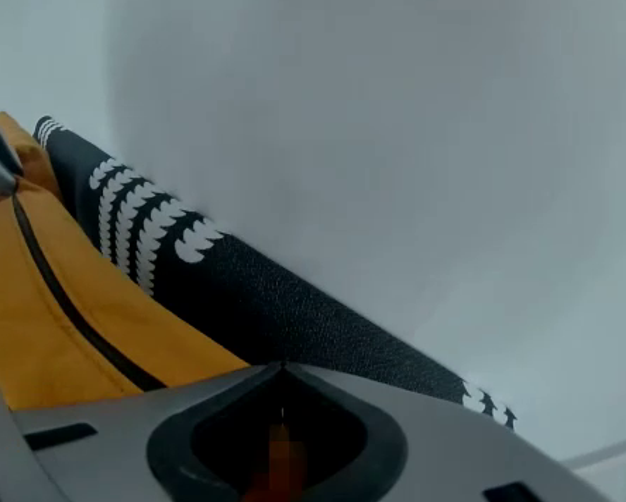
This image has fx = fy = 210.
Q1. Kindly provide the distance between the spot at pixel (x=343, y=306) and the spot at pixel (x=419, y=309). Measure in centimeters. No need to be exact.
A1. 8 cm

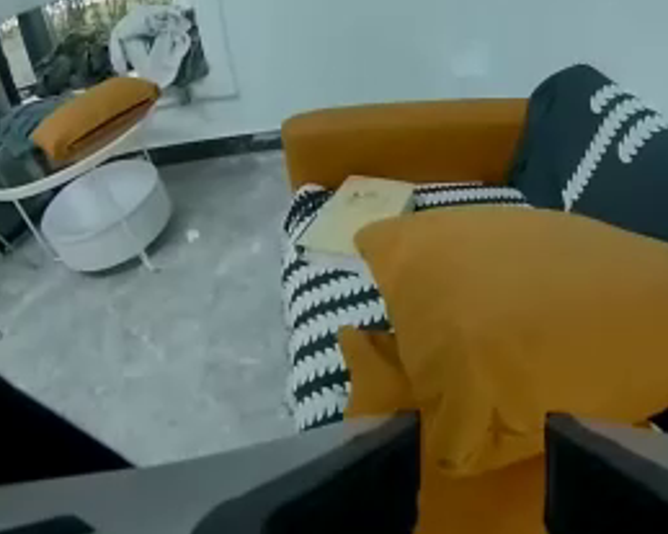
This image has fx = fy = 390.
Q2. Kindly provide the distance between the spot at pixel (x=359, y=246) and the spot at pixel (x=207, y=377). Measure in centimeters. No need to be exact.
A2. 65 cm

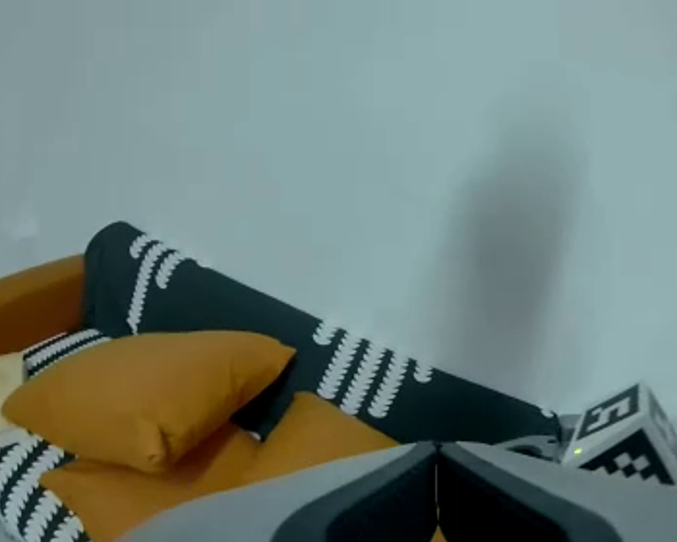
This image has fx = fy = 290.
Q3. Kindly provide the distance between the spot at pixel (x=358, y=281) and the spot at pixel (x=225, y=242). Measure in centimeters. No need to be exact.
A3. 37 cm

